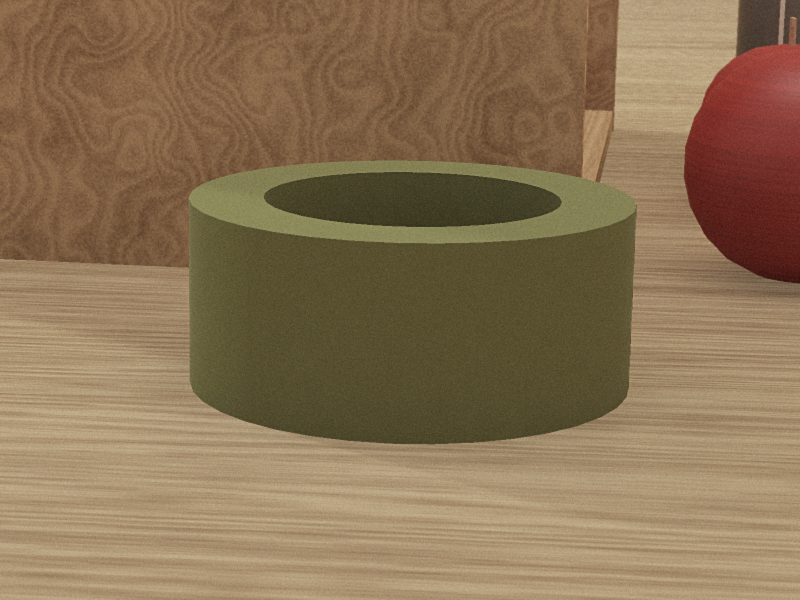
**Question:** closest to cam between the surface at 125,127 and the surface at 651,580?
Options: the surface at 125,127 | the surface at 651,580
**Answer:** the surface at 651,580

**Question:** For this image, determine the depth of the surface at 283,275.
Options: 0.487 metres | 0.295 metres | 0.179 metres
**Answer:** 0.487 metres

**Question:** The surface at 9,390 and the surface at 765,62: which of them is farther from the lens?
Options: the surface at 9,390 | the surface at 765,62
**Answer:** the surface at 765,62

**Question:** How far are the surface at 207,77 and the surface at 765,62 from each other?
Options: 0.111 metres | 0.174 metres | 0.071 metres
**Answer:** 0.174 metres

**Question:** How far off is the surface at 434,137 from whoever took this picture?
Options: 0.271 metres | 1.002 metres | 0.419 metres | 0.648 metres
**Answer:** 0.648 metres

